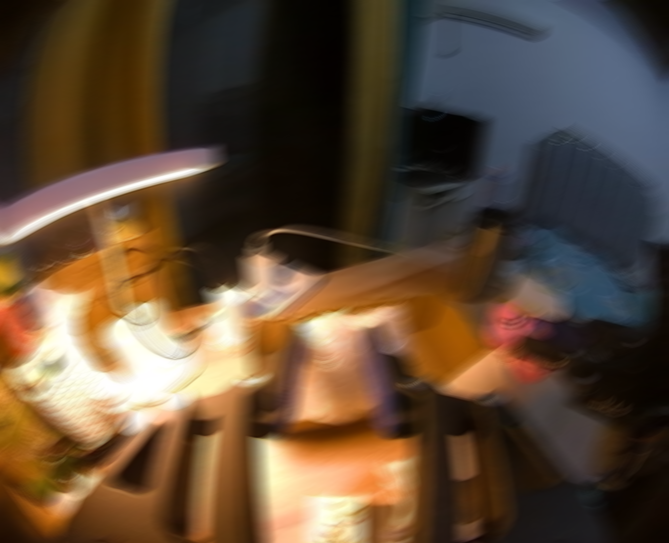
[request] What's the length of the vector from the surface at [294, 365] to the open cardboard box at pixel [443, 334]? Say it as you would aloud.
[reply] thirty-one centimetres
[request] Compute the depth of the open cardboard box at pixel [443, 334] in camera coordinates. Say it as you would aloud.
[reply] thirty-four centimetres
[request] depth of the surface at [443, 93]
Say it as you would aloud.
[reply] one hundred forty-three centimetres
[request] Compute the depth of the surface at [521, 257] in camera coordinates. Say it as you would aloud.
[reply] one hundred twenty-nine centimetres
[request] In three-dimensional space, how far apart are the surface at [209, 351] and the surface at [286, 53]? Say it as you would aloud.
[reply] ninety-three centimetres
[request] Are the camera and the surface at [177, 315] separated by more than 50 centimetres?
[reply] no
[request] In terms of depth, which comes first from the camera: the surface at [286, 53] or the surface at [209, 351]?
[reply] the surface at [209, 351]
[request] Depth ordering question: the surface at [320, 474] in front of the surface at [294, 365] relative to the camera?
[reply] no
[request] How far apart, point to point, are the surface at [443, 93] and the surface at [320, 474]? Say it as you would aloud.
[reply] two hundred twelve centimetres
